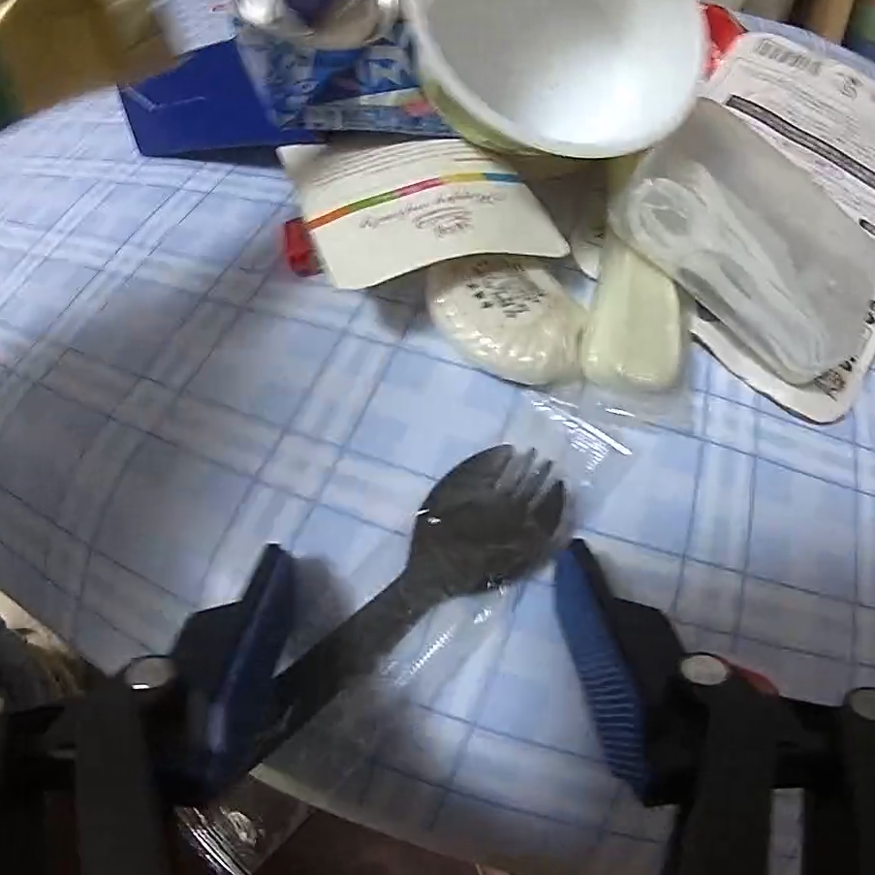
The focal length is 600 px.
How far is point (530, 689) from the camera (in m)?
0.11
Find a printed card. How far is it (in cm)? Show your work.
Pixel: (426, 208)
Edge pixels: (301, 222), (527, 186)
Size in pixels = √((527 − 301)² + (222 − 186)²) = 229 px
Real size ≈ 6.7 cm
Distance = focal length × real size / size in pixels = 600 × 6.7 / 229 = 17.6 cm
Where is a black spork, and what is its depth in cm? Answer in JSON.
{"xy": [475, 528], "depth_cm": 12.8}
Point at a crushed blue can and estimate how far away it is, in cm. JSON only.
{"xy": [320, 5], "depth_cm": 15.4}
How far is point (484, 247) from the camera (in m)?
0.15
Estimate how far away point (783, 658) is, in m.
0.11
